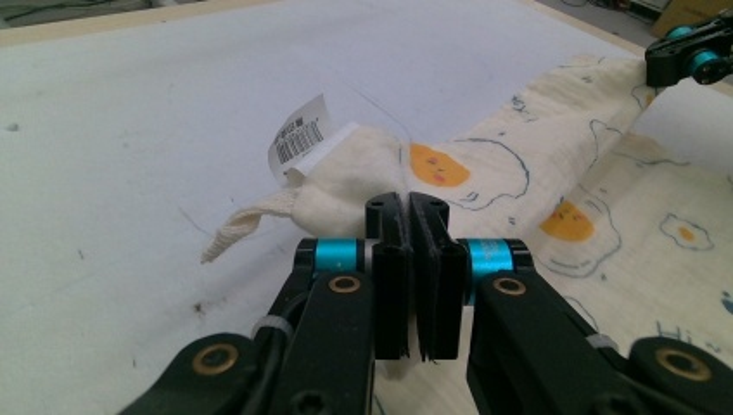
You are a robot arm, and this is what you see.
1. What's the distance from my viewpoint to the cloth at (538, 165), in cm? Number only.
19.1
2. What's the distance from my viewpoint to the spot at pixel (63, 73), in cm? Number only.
23.7
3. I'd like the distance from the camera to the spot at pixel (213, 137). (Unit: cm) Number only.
21.5
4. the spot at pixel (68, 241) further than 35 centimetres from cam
No
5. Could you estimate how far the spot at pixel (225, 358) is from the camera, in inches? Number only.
2.1
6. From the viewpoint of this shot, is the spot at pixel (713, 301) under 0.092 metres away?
No
